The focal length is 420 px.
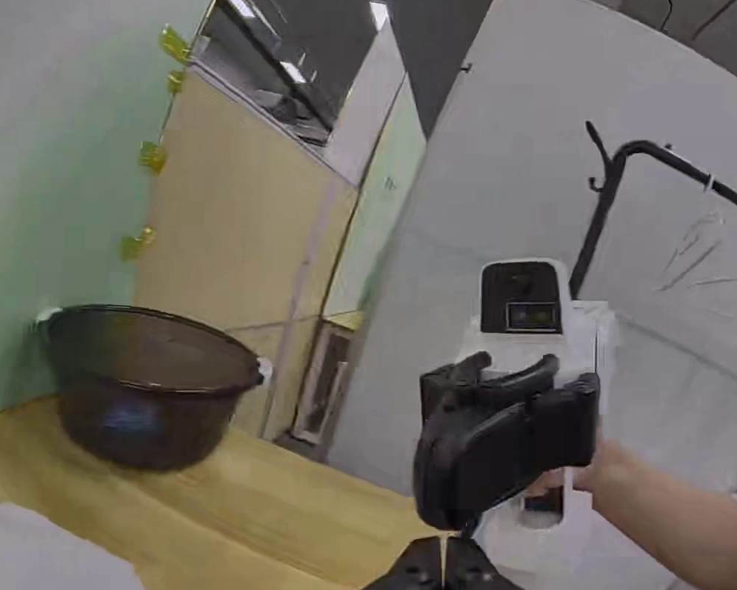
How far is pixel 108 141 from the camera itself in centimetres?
65.5

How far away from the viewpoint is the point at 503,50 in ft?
3.071

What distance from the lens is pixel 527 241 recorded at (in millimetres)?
932

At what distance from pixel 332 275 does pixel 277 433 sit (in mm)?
872

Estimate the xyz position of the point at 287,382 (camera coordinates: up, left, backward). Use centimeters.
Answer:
(-41.8, 40.6, -202.2)

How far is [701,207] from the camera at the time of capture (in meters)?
0.831

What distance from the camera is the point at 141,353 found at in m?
0.758

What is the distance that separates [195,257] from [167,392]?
2.136 feet

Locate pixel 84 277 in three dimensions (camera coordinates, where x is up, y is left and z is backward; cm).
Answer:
(5.3, 52.3, -67.5)

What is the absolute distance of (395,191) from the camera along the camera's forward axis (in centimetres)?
290.8

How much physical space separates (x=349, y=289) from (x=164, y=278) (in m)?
1.670

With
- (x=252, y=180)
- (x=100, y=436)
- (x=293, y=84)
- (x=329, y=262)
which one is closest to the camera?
(x=100, y=436)

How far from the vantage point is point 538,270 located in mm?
202

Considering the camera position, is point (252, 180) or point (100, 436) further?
point (252, 180)

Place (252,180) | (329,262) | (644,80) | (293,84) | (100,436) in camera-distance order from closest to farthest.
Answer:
(100,436) → (644,80) → (252,180) → (329,262) → (293,84)

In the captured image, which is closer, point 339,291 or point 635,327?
point 635,327

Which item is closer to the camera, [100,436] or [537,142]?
[100,436]

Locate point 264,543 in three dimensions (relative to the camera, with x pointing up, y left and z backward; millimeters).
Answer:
(-307, 145, -466)

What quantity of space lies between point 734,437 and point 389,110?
2.121 meters

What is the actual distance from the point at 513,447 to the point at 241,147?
115.4cm

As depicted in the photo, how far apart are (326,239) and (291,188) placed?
0.512 meters

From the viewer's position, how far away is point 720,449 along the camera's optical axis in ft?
2.667

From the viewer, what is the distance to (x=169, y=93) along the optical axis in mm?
772
